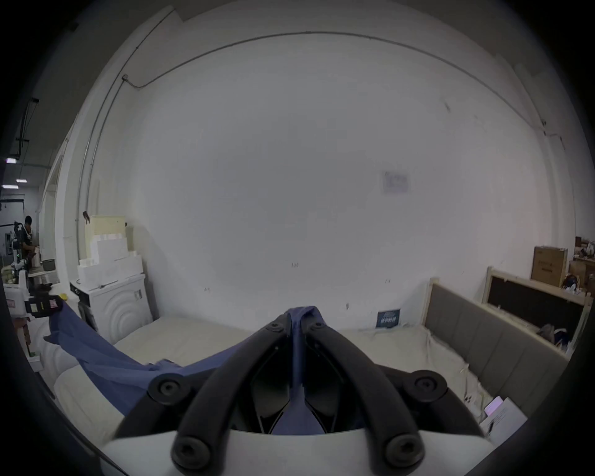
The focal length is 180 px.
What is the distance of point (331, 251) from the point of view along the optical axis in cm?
107.0

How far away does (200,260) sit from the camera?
1.125 meters

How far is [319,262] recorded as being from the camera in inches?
42.38

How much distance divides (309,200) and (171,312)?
1415mm

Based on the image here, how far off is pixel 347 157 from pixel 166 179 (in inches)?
54.18

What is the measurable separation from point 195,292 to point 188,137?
1202 mm

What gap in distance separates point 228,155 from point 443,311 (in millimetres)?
1697

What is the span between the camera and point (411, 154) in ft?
3.260

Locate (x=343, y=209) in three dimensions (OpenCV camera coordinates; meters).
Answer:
(0.281, -0.181, 1.052)

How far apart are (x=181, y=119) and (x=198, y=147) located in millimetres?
412

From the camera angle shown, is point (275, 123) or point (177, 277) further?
point (177, 277)

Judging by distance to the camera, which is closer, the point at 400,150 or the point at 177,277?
the point at 400,150

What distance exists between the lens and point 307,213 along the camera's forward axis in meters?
1.065

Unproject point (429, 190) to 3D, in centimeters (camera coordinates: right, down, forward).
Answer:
(94.1, -34.2, 99.8)

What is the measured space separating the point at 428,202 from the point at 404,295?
67.4 centimetres

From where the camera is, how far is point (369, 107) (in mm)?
988

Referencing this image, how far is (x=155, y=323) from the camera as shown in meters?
0.929

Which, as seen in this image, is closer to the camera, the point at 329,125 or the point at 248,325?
the point at 329,125

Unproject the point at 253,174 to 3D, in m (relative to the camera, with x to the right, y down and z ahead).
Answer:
(-0.282, -0.415, 1.066)

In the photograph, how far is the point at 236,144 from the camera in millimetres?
1057

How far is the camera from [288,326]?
0.290ft
